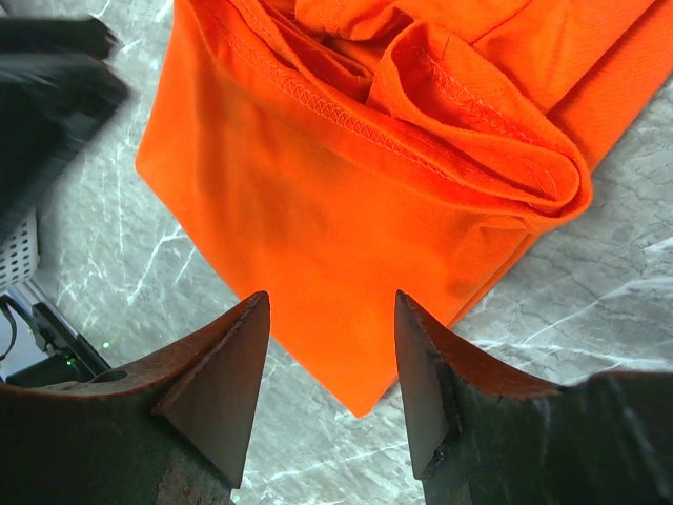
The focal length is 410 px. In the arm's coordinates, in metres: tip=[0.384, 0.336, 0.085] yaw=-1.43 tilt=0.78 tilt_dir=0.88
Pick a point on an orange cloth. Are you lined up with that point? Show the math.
Orange cloth: pixel (349, 153)
Spot straight below the gripper: (394, 261)
Gap right in the image ≈ -0.009 m
Gap up in the image ≈ 0.050 m
Image right, in the arm's axes = (cos(yaw), sin(yaw)) = (cos(-1.43), sin(-1.43)) = (0.140, -0.990)
Image up, in the arm's axes = (-sin(yaw), cos(yaw)) = (0.990, 0.140)
Move = gap right × image right + gap up × image up = -0.009 × (0.140, -0.990) + 0.050 × (0.990, 0.140) = (0.048, 0.016) m
Target = tip + move = (0.384, 0.336) + (0.048, 0.016) = (0.432, 0.352) m
Distance to move = √(0.048² + 0.016²) = 0.051 m
Lined up (within 0.02 m)? 0.051 ≥ 0.02, so no
